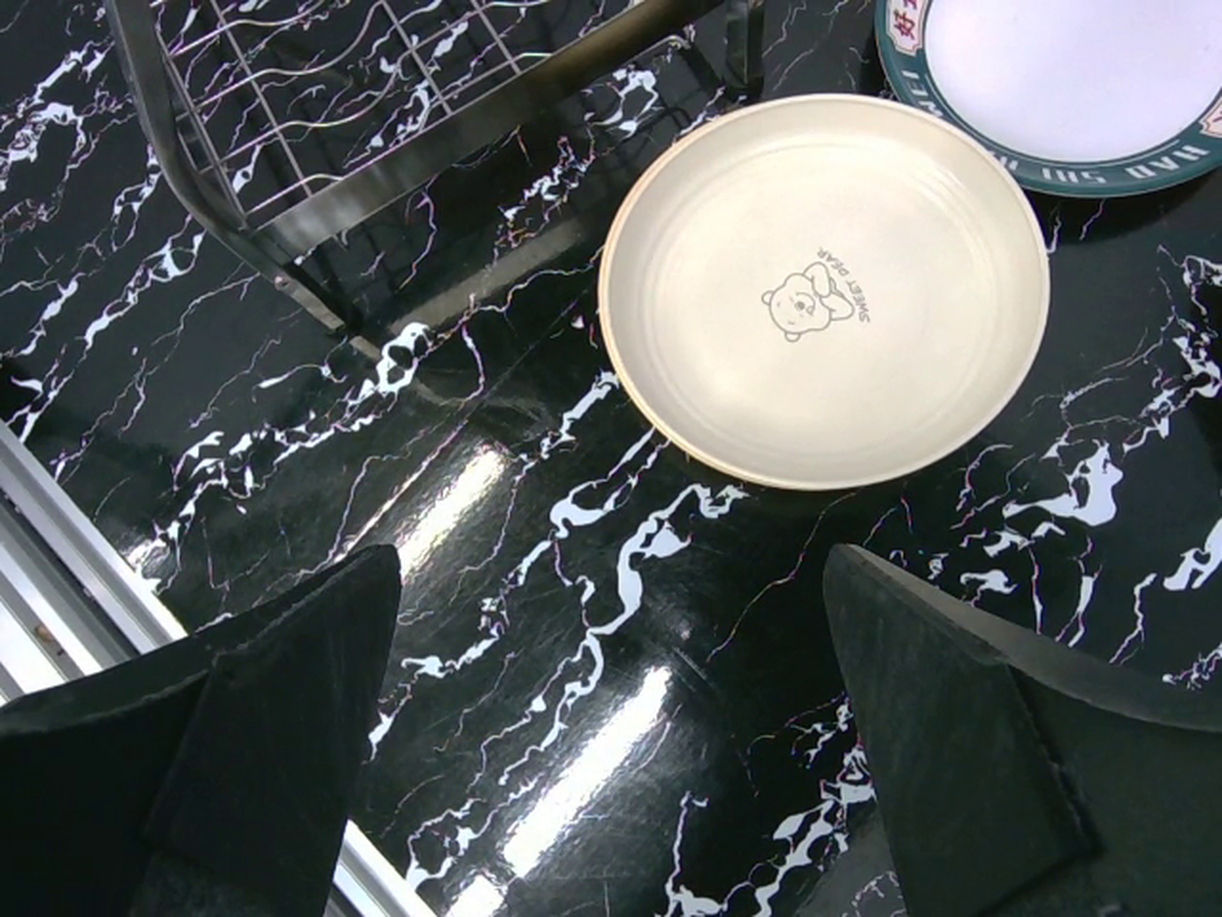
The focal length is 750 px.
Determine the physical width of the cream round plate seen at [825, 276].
20.0cm
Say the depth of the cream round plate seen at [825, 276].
37.3cm
